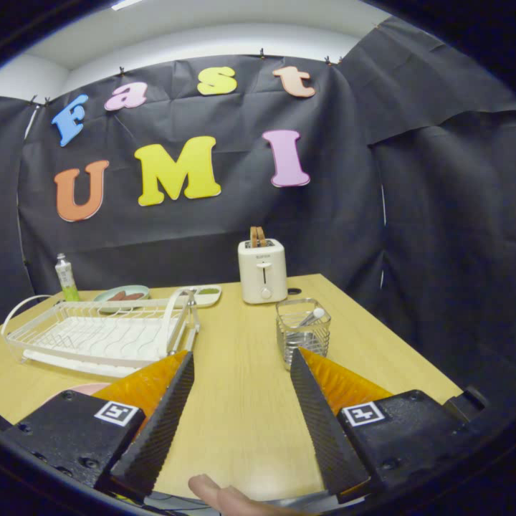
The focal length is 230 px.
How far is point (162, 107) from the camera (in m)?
0.764
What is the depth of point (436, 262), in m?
0.624
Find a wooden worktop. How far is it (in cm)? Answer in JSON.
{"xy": [239, 415], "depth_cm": 23.1}
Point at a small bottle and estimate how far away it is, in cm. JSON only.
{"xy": [67, 278], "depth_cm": 59.5}
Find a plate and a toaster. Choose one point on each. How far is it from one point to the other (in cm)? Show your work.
Plate: pixel (85, 388), depth ≈ 23.5 cm
Toaster: pixel (261, 270), depth ≈ 57.6 cm
Difference in the image plane ≈ 35.0 cm
Depth difference = 57.6 - 23.5 = 34.1 cm
Total distance = √(difference in the image plane² + depth difference²) = √(35.0² + 34.1²) = 48.9 cm
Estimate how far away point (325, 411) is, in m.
0.071
